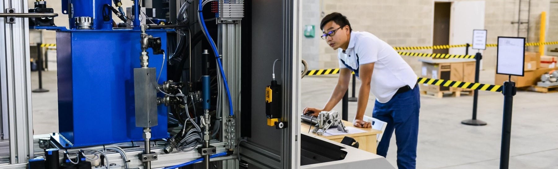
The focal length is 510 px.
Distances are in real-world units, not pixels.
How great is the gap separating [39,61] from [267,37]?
22.4 ft

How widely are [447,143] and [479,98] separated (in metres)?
3.17

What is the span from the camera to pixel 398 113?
328cm

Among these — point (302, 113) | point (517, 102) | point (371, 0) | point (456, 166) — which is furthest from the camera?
point (371, 0)

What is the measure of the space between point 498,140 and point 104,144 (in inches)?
173

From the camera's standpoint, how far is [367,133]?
280 cm

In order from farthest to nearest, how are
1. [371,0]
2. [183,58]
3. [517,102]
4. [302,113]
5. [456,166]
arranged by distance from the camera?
[371,0], [517,102], [456,166], [302,113], [183,58]

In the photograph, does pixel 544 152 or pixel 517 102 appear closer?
pixel 544 152

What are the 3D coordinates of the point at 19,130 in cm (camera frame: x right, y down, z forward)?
(-78, 14, 155)

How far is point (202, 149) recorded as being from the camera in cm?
184

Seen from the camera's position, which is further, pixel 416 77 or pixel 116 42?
pixel 416 77

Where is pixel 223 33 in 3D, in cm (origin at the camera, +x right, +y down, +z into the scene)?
(-20, -18, 183)

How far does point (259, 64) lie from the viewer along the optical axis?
1846 millimetres

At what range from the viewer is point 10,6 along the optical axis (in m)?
1.51

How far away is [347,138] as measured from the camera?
232 centimetres

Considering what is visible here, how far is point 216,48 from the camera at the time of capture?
188 cm

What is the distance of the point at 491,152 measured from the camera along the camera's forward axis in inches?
184

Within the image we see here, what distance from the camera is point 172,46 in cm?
232

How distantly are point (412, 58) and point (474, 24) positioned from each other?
1.75 meters

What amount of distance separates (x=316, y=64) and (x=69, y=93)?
844 cm

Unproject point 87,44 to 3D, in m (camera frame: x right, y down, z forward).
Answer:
(-0.63, -0.13, 1.69)

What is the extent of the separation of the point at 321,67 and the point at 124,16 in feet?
27.1

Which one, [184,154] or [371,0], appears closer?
[184,154]
